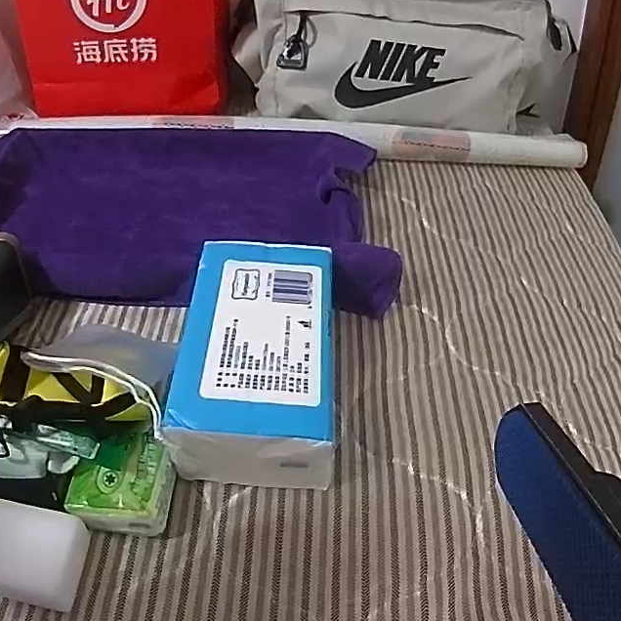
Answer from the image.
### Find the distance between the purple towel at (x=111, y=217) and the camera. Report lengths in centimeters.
53.7 cm

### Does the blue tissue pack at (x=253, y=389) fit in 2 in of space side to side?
no

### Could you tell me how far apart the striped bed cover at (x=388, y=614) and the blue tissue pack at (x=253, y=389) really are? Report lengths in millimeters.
146 mm

